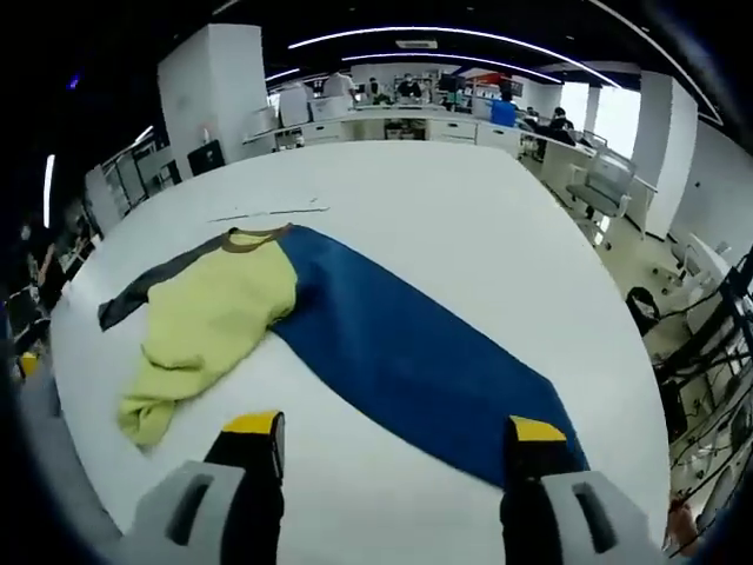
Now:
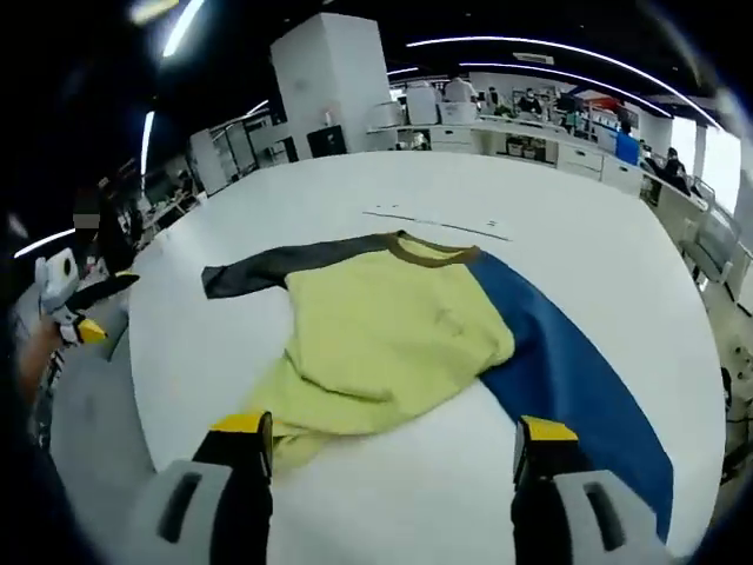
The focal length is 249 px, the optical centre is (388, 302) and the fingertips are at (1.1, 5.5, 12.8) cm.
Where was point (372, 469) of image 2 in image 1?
[202, 422]
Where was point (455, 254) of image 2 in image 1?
[270, 235]
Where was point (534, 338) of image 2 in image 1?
[317, 283]
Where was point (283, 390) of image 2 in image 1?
[137, 376]
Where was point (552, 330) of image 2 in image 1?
[339, 271]
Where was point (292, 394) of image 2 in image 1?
[146, 378]
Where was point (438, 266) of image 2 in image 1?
[253, 249]
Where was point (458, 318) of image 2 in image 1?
[258, 286]
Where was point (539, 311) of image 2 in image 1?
[328, 259]
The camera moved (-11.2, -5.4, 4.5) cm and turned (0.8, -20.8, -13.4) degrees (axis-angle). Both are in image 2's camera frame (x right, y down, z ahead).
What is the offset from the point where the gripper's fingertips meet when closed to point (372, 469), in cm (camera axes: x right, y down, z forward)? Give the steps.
Match in image 1: (202, 422)
Lens distortion: too large to triangulate
Estimated depth ~ 16.3 cm
Right of the camera ~ -1.2 cm
Down from the camera ~ 13.0 cm
From the fingertips = (right, down, depth) - fingertips = (-1.2, 13.0, 16.3) - (1.1, 5.5, 12.8) = (-2.3, 7.5, 3.5) cm
Would the fingertips close on that exact spot? no
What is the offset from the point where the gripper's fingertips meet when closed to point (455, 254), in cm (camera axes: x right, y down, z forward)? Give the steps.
Match in image 1: (270, 235)
Lens distortion: too large to triangulate
Estimated depth ~ 33.4 cm
Right of the camera ~ 9.5 cm
Down from the camera ~ -6.7 cm
From the fingertips = (right, down, depth) - fingertips = (9.5, -6.7, 33.4) - (1.1, 5.5, 12.8) = (8.4, -12.2, 20.6) cm
Would the fingertips close on that exact spot? no
